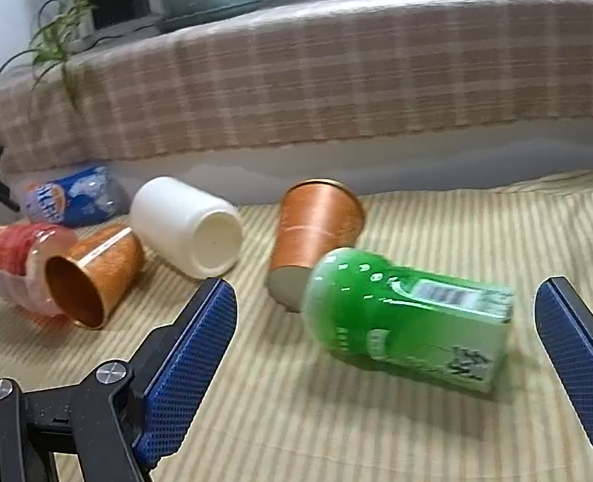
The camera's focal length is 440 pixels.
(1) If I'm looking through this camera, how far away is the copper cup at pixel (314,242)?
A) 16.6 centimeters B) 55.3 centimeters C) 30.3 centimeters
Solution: C) 30.3 centimeters
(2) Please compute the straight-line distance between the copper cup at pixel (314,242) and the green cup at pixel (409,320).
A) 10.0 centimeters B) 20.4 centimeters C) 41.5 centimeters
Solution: A) 10.0 centimeters
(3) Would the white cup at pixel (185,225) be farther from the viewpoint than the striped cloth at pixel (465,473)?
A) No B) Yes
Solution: B) Yes
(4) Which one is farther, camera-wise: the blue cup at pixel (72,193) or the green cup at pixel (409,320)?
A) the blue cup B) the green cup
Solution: A) the blue cup
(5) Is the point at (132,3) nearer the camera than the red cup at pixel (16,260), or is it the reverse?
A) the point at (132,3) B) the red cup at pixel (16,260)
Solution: B) the red cup at pixel (16,260)
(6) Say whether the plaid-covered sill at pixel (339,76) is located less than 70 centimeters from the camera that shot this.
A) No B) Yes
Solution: B) Yes
